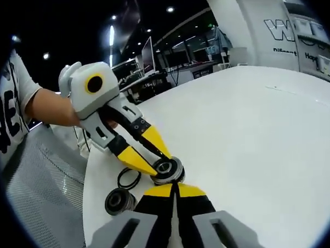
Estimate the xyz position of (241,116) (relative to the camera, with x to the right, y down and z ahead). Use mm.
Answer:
(147, -16, 190)

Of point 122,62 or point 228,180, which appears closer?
point 228,180

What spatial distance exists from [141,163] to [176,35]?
14.604ft

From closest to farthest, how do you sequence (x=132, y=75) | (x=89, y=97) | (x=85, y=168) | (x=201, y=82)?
(x=89, y=97) → (x=85, y=168) → (x=201, y=82) → (x=132, y=75)

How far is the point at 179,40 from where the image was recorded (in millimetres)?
3269

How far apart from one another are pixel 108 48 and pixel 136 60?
1239mm

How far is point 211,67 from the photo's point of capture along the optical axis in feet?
6.25

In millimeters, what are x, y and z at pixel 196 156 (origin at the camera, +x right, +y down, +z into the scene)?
(44, 46, 153)

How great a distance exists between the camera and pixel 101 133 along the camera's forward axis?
0.465ft

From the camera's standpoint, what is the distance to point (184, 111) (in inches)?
11.87

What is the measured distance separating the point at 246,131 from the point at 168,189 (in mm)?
152

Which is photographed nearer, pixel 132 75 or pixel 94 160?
pixel 94 160

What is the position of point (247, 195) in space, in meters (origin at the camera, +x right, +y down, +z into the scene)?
(0.081, 0.070, 0.076)

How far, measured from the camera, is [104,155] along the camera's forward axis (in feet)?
0.83

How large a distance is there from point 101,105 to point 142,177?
0.404 feet

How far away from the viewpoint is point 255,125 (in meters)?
0.15

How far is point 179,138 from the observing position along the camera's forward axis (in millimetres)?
206

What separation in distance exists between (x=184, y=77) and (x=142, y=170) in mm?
2116

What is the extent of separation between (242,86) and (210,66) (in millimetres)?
1919

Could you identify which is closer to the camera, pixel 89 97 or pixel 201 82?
pixel 89 97

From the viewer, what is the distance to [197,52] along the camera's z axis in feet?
8.76

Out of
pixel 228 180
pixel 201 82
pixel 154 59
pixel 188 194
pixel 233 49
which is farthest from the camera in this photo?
pixel 233 49

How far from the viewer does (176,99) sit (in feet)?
1.39
